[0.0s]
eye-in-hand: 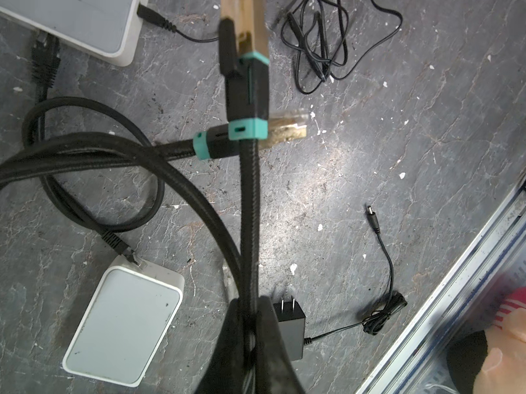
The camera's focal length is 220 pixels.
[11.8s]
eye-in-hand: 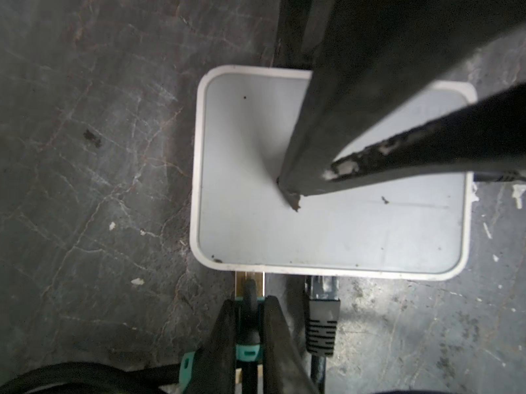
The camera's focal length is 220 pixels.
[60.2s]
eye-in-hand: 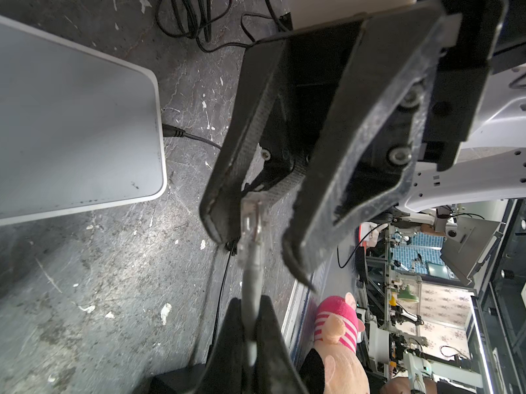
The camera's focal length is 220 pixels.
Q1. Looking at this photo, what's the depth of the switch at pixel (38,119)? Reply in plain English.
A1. That's 79 millimeters.

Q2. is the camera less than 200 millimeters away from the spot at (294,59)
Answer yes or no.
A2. Yes.

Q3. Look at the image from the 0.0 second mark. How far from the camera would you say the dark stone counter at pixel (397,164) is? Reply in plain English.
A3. Roughly 259 millimeters.

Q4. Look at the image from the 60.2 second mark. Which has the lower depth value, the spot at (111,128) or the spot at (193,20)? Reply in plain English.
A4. Looks like the spot at (111,128).

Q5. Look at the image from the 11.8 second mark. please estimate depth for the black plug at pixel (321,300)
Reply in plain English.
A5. I'd say 93 millimeters.

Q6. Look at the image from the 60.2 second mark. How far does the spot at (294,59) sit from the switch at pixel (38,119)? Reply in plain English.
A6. 105 millimeters

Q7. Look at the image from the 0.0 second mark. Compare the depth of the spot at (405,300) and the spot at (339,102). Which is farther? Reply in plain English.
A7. It's the spot at (405,300).

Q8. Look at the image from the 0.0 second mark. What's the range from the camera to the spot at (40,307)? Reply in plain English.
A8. Somewhere near 192 millimeters.

